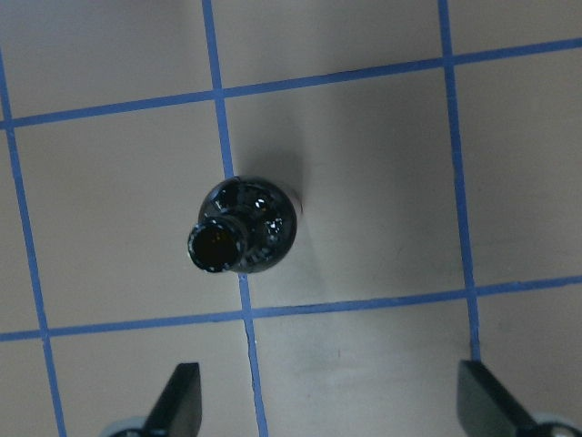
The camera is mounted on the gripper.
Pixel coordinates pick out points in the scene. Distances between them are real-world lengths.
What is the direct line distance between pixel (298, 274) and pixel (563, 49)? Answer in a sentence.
That's roughly 0.354 m.
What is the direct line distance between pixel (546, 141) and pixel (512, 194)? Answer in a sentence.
That's roughly 0.063 m.
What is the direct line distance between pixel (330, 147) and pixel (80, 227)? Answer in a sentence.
That's roughly 0.291 m.
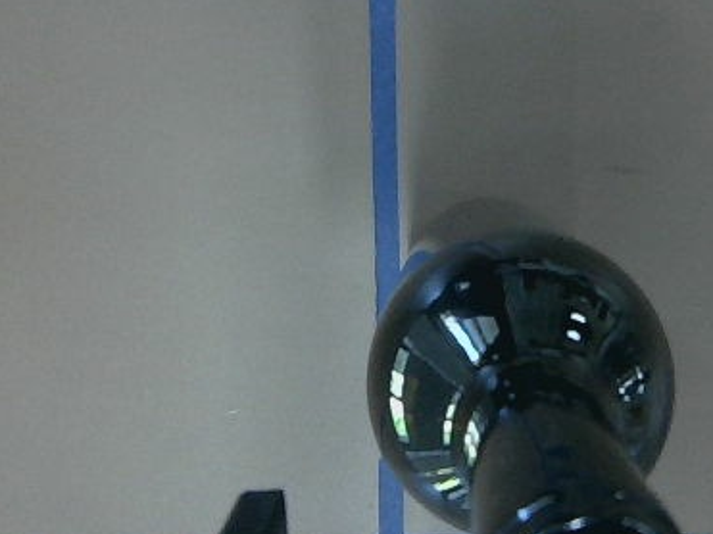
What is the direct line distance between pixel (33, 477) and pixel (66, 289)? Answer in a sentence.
That's roughly 0.079 m.
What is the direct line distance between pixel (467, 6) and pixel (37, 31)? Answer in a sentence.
That's roughly 0.168 m.
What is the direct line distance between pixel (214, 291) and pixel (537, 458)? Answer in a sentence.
That's roughly 0.251 m.
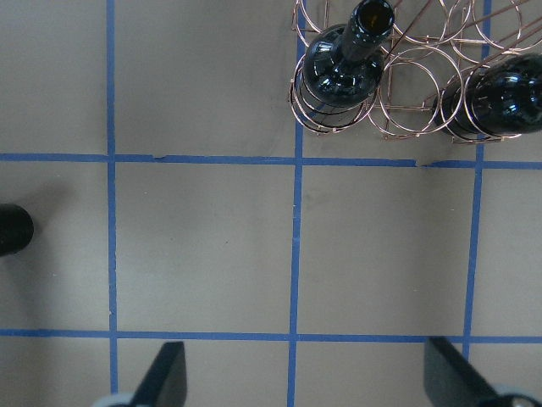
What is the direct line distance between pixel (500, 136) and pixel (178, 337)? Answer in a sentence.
That's roughly 0.461 m.
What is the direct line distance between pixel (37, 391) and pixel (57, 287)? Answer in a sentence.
That's roughly 0.152 m.
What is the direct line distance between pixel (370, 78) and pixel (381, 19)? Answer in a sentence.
That's roughly 0.086 m.
